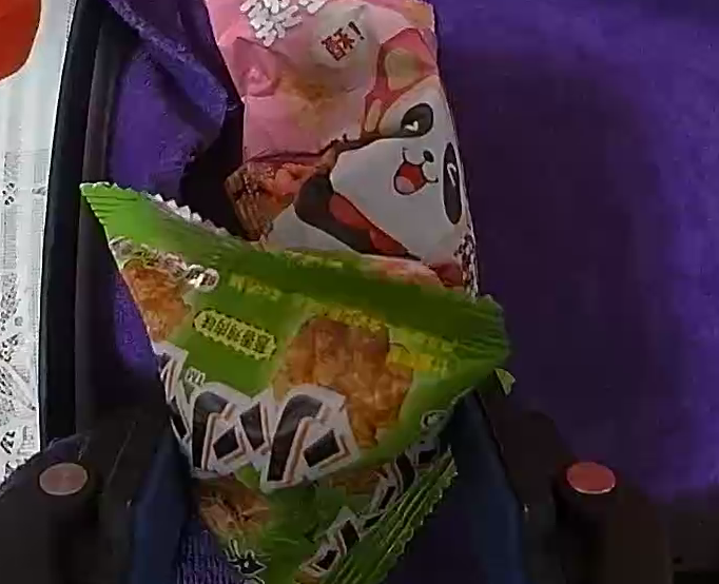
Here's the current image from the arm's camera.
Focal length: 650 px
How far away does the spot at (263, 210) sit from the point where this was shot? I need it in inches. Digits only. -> 5.2
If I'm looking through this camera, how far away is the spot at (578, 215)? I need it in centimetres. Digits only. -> 18.9
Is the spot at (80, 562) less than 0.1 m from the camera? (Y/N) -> Y
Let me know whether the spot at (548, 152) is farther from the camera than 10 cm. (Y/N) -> Y
